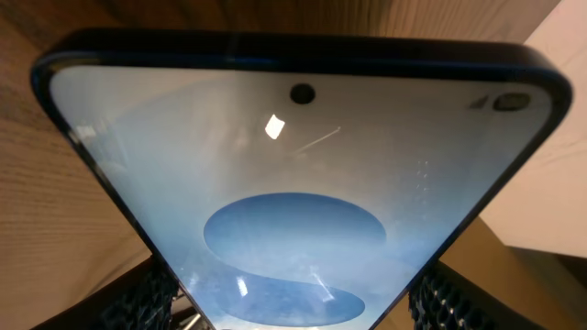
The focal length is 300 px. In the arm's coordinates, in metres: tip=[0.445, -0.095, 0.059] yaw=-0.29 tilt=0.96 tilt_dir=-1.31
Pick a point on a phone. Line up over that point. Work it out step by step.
Phone: pixel (300, 159)
Where the gripper would land: (293, 270)
Gap right in the image ≈ 0.012 m
Gap up in the image ≈ 0.050 m
Image right, in the arm's axes = (cos(yaw), sin(yaw)) = (cos(-0.29), sin(-0.29)) = (0.958, -0.286)
Image up, in the arm's axes = (-sin(yaw), cos(yaw)) = (0.286, 0.958)
Move = gap right × image right + gap up × image up = 0.012 × (0.958, -0.286) + 0.050 × (0.286, 0.958) = (0.026, 0.044) m
Goal = tip + move = (0.445, -0.095) + (0.026, 0.044) = (0.471, -0.051) m
Length of the move = √(0.026² + 0.044²) = 0.051 m
Lined up already (within 0.02 m)? 0.051 ≥ 0.02, so no
